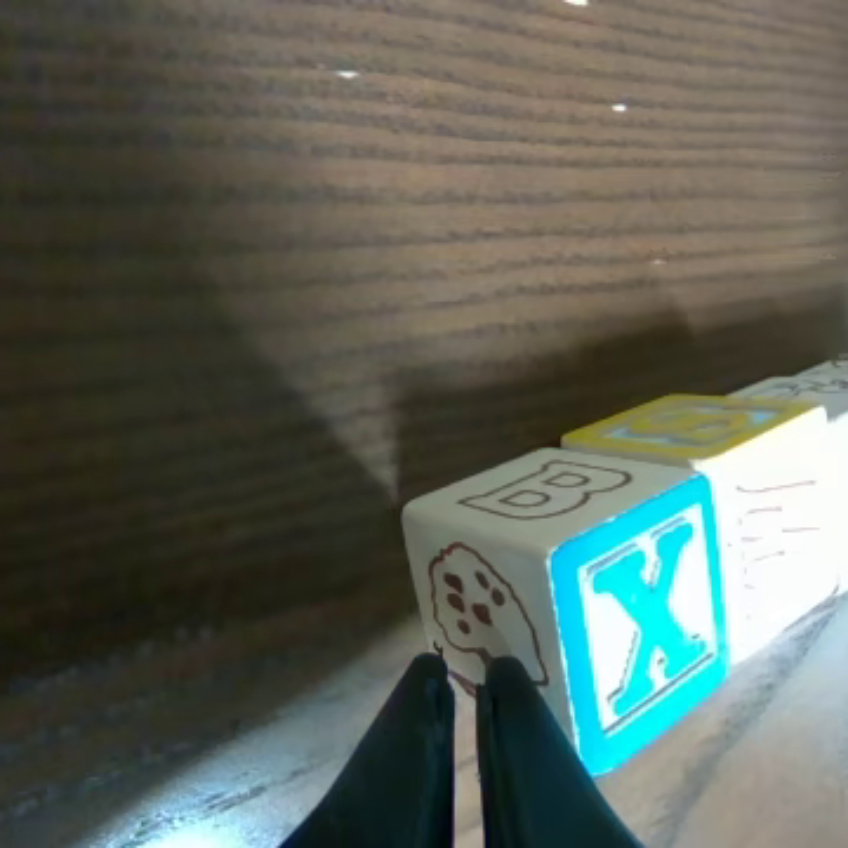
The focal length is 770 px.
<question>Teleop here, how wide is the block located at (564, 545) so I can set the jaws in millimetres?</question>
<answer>40</answer>
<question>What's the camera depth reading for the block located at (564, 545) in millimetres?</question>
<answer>84</answer>
